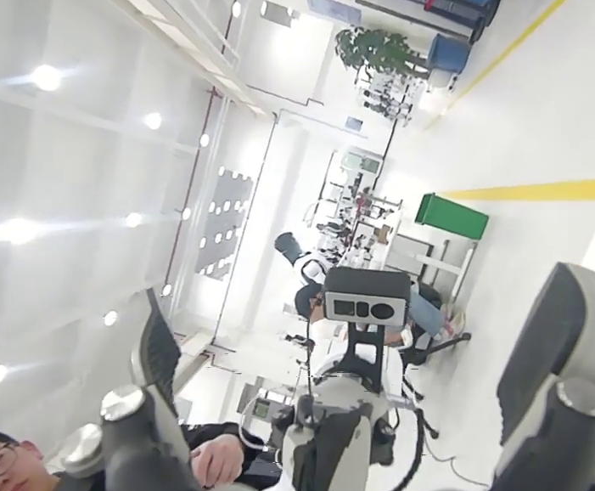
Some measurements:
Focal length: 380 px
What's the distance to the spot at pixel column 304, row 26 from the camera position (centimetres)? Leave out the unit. 694.3
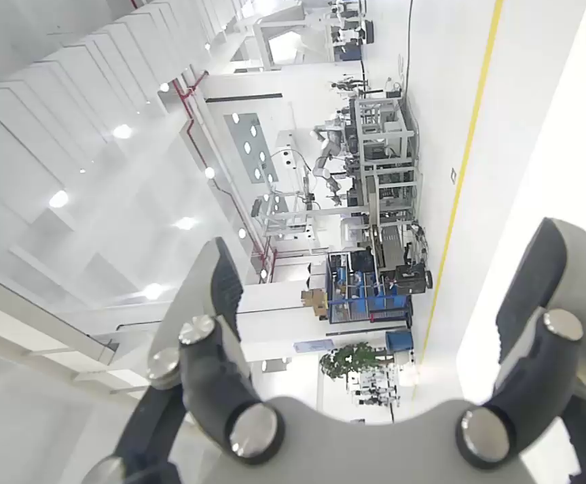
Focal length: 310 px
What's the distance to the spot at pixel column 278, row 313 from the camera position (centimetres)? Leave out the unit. 643.3
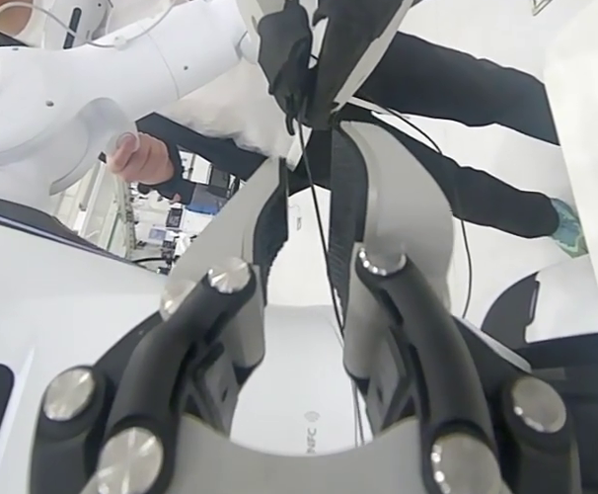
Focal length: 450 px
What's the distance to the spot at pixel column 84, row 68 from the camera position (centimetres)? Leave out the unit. 39.2
